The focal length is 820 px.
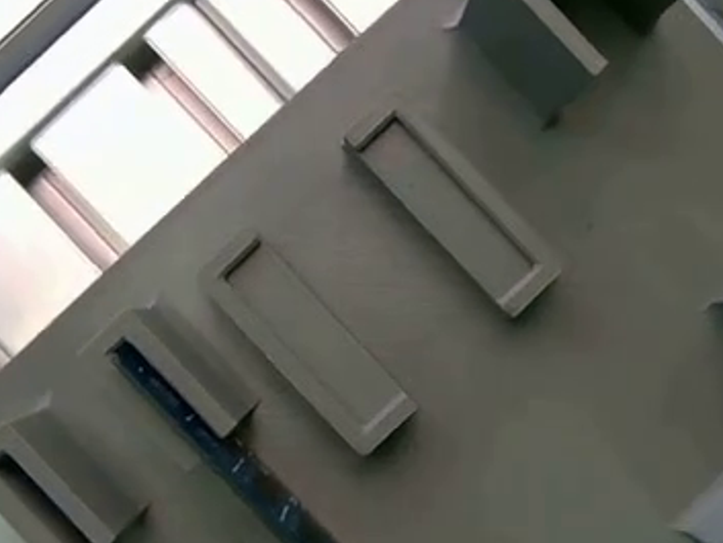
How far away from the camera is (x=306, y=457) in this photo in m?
0.197

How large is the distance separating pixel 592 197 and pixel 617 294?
2.4 centimetres

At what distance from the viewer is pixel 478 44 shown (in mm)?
199

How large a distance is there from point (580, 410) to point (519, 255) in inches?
1.68

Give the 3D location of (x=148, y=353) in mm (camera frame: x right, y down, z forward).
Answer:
(-46, 18, 174)

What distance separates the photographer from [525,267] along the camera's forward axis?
0.190 metres

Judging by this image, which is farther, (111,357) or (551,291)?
(551,291)

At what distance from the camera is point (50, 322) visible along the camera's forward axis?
199mm

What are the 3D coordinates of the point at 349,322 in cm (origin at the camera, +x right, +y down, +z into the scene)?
(-0.3, 1.3, 19.8)

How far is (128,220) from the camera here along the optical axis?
205mm

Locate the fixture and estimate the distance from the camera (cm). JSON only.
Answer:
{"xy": [590, 419], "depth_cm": 19.9}

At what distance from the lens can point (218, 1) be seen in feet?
0.685

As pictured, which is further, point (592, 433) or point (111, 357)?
point (592, 433)

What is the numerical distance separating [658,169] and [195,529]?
145 millimetres

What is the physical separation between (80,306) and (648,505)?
5.84 inches

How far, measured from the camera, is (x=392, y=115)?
191 mm

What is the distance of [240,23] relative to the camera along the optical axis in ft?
0.684
